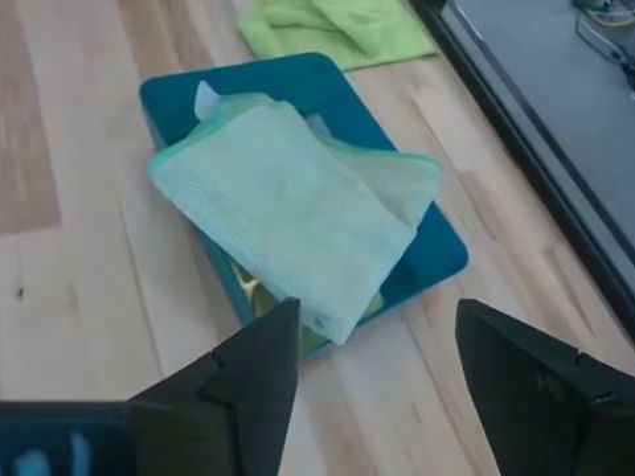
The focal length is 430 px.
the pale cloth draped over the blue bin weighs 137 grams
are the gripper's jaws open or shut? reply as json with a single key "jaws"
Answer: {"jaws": "open"}
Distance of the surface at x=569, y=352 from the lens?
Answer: ~74 millimetres.
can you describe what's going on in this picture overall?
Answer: a gripper with black fingers is over a light wooden surface, with a blue bin in front of it. a pale green cloth is draped across the bin, and there's a brighter green cloth lying behind it. at the upper right there's a grey area with a dark edge and a few wires.
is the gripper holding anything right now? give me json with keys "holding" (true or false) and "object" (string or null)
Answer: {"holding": false, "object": null}
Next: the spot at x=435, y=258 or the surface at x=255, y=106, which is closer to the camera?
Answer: The surface at x=255, y=106.
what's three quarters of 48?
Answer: three quarters of 48 is 36.
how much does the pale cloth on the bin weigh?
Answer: 137 grams
